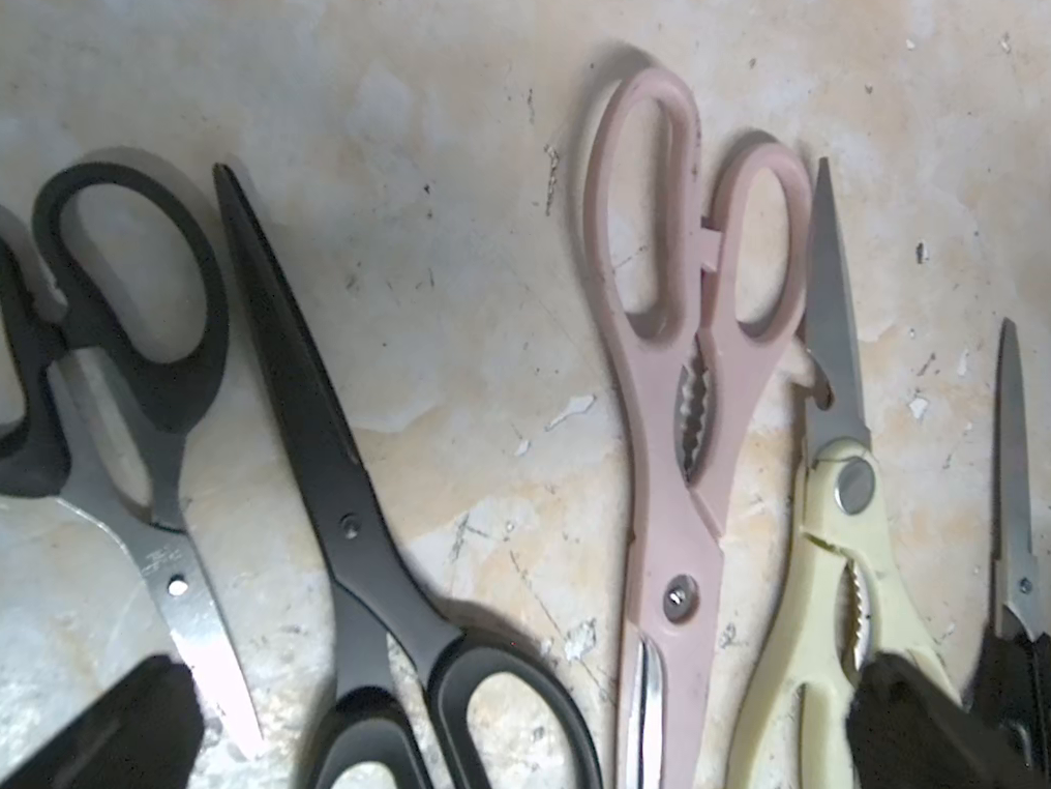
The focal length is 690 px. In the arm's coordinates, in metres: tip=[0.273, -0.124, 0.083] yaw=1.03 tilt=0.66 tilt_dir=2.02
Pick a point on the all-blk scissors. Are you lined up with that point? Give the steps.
All-blk scissors: at (350, 529)
Going straight down, the gripper lands at: (423, 547)
Offset right in the picture ~ -0.017 m
Offset up in the picture ~ 0.007 m
Picture right, in the arm's axes = (cos(yaw), sin(yaw)) = (cos(1.03), sin(1.03)) = (0.515, 0.857)
Picture up, in the arm's axes = (-sin(yaw), cos(yaw)) = (-0.857, 0.515)
Move = offset right * picture right + offset up * picture up = -0.017 * (0.515, 0.857) + 0.007 * (-0.857, 0.515) = (-0.015, -0.011) m
New position = tip + move = (0.273, -0.124) + (-0.015, -0.011) = (0.258, -0.135) m
Distance to move = sqrt((-0.015)**2 + (-0.011)**2) = 0.019 m
Lined up (within 0.02 m)? 0.019 < 0.02, so yes
